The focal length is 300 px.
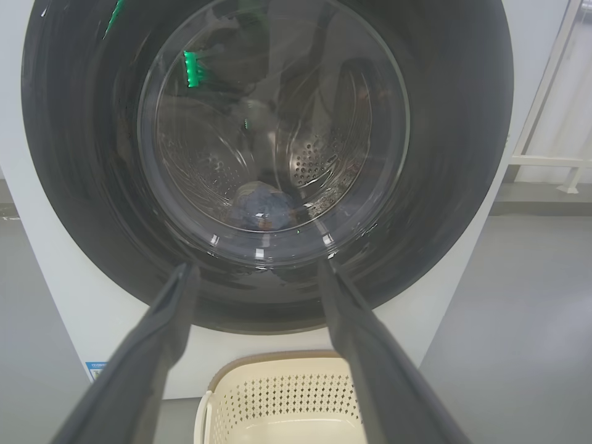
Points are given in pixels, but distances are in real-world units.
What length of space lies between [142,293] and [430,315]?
423 mm

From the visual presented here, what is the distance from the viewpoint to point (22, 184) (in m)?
0.277

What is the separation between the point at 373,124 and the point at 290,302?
0.236 metres

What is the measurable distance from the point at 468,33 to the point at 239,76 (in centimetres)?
21.7

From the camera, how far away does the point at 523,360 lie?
0.665 m

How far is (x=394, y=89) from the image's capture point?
31.3cm

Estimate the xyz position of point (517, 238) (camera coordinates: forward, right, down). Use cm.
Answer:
(114.8, 80.1, 5.9)

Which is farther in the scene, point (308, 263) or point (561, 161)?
point (561, 161)

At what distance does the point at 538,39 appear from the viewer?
314 mm

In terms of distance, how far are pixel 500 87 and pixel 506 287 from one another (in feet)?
2.527

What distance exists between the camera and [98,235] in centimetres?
29.9

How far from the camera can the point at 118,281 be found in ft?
1.082

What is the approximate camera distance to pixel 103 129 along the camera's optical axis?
26.9 cm

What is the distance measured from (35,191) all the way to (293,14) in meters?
0.316

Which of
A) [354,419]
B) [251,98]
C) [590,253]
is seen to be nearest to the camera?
[251,98]

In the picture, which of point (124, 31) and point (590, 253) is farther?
point (590, 253)

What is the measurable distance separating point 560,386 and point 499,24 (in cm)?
69.2

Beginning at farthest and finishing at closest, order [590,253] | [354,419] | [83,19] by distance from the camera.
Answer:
[590,253] > [354,419] > [83,19]

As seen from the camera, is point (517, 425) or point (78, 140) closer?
point (78, 140)

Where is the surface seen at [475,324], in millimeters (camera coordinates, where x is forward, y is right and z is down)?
(749, 425, 244)

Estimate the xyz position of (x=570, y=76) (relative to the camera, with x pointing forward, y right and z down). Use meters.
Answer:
(1.160, 1.038, -0.550)

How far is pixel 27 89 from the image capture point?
0.222 m

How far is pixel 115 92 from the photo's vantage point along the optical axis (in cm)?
26.0
